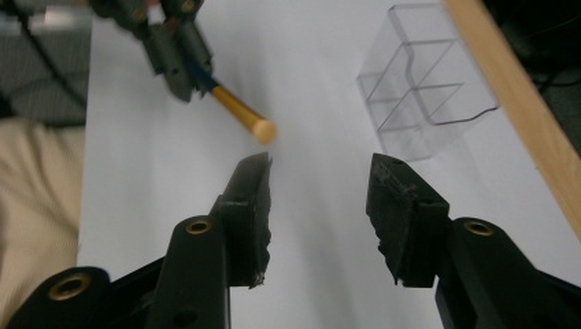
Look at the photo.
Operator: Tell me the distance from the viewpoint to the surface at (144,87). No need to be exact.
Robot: I'd estimate 13 inches.
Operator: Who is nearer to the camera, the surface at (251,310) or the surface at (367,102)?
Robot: The closer one is the surface at (251,310).
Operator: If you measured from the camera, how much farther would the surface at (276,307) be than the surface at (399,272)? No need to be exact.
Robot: 7 inches.
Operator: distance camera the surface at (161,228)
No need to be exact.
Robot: Approximately 11 inches.
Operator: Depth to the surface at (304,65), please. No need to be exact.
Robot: Around 15 inches.
